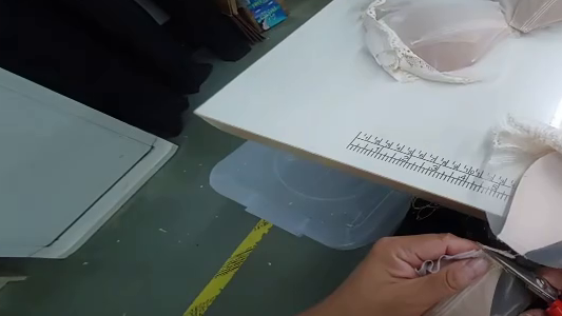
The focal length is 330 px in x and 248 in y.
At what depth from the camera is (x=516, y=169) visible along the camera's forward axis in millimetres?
211

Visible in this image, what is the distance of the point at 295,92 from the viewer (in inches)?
13.04

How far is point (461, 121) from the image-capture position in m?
0.26

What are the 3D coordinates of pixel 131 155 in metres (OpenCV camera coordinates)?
(-0.393, -0.007, 1.352)

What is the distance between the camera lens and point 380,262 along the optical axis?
207 mm

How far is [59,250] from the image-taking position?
4.563ft

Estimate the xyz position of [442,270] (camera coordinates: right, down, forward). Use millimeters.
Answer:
(88, 93, 187)

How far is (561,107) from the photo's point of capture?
223 mm

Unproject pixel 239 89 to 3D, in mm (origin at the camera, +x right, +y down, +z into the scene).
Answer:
(-31, -80, 352)

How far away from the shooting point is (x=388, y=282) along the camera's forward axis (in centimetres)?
20.0

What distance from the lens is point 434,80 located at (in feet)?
0.92

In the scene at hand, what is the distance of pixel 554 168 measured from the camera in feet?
0.62
